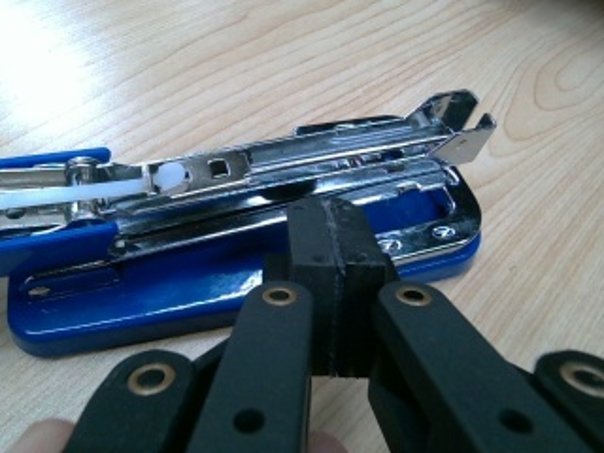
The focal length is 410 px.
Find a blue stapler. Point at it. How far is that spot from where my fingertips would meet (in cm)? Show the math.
Where the fingertips would meet: pixel (314, 253), depth ≈ 11.4 cm
Blue stapler: pixel (127, 246), depth ≈ 10.0 cm
Ahead = object depth - fingertip depth = 10.0 - 11.4 = -1.4 cm
Right of the fingertips ≈ -4.7 cm
Down from the fingertips ≈ -0.3 cm
Total distance = sqrt(ahead^2 + right^2 + down^2) = sqrt((-1.4)^2 + (-4.7)^2 + (-0.3)^2) = 4.9 cm
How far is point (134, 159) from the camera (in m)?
0.141
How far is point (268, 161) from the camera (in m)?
0.105
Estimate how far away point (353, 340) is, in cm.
7.8
